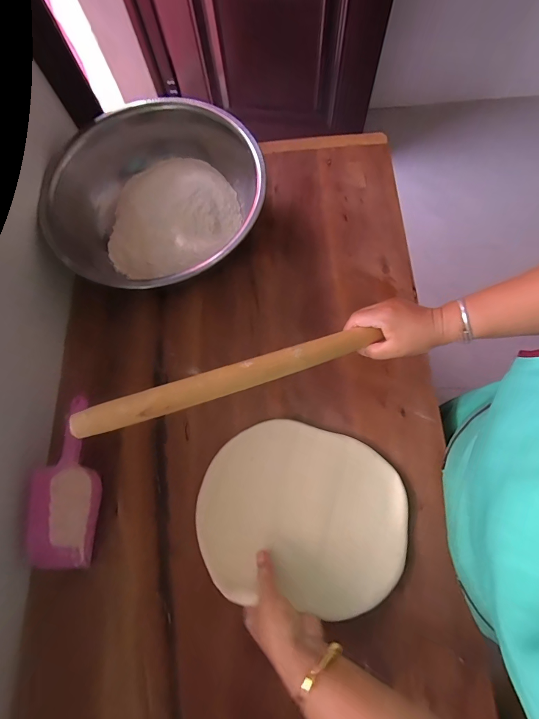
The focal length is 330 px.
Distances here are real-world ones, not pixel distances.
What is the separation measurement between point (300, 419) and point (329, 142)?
544 millimetres

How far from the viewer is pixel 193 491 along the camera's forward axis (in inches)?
19.45

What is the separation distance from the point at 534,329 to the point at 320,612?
1.349ft

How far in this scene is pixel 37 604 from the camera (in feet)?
1.435

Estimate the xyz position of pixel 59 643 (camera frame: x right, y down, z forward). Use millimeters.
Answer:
(-279, 379, 436)

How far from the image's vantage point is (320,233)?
598mm

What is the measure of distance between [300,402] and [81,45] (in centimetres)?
183.6

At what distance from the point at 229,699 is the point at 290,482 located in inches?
10.97

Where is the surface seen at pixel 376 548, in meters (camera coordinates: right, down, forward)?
(0.143, 0.253, 0.439)

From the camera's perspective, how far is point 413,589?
433 mm

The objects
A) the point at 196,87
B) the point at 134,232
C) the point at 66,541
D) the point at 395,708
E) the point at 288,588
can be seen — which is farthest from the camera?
the point at 196,87

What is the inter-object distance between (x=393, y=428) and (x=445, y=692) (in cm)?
31.5

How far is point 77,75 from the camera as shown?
23.76 inches

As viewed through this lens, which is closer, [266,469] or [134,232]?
[266,469]

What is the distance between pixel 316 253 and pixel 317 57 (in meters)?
1.052

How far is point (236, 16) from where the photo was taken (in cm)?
103.3

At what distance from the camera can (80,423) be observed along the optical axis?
0.295m

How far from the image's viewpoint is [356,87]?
4.415 ft

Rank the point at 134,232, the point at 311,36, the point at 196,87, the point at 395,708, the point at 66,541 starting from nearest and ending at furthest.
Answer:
1. the point at 395,708
2. the point at 66,541
3. the point at 134,232
4. the point at 311,36
5. the point at 196,87

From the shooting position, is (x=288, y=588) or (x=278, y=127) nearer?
(x=288, y=588)

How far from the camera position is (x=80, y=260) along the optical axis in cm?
48.3

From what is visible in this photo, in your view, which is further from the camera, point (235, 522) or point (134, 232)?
point (134, 232)

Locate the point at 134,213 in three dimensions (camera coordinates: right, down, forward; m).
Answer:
(-0.242, -0.263, 0.587)
